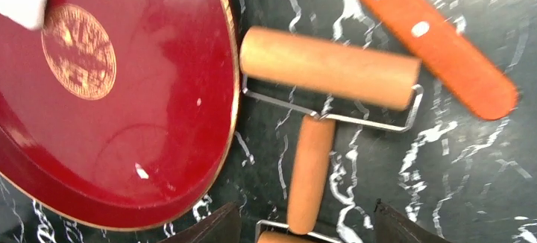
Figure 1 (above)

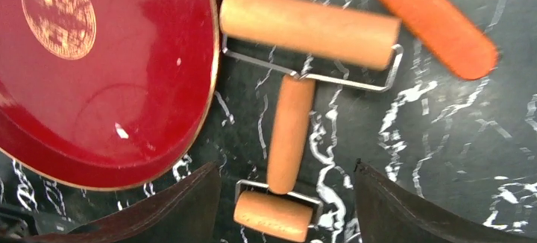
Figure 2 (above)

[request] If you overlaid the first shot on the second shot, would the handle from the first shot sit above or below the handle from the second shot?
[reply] below
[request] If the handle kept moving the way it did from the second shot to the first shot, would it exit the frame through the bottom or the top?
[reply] the bottom
